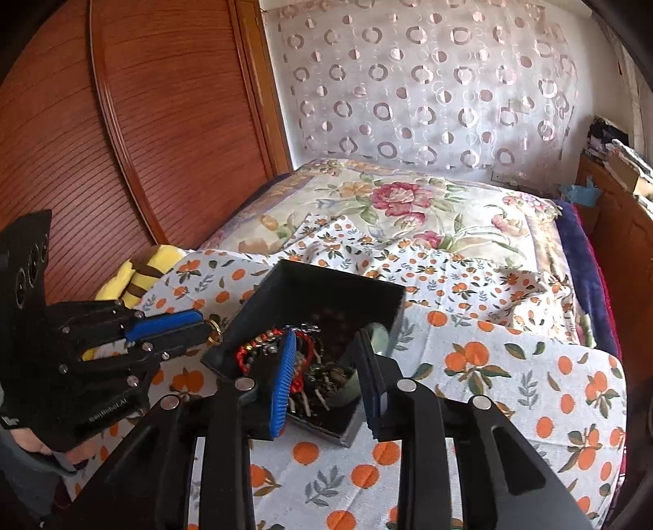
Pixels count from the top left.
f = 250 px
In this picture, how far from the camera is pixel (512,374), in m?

It's 0.168 metres away.

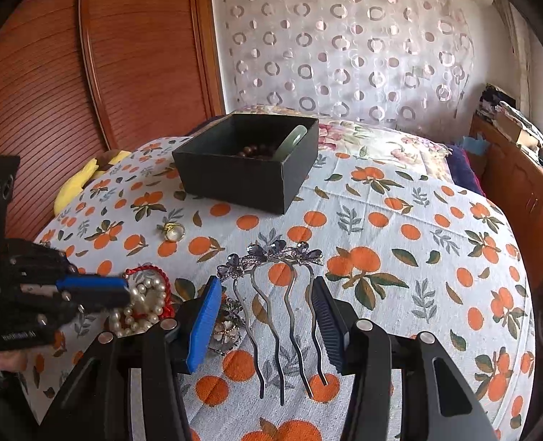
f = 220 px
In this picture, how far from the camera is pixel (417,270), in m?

It's 0.150 metres away.

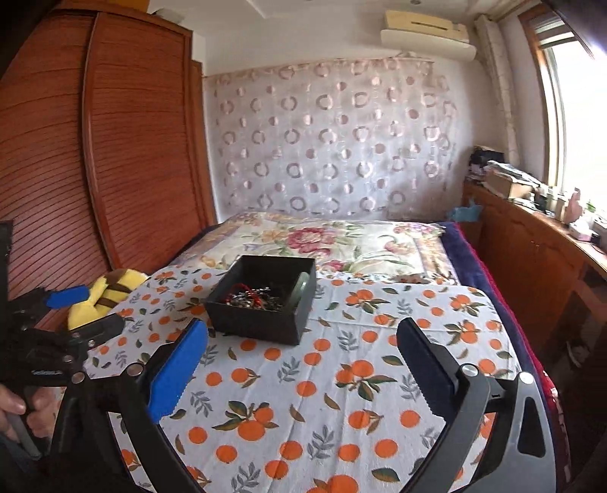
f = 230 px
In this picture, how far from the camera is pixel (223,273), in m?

It's 0.449 metres away.

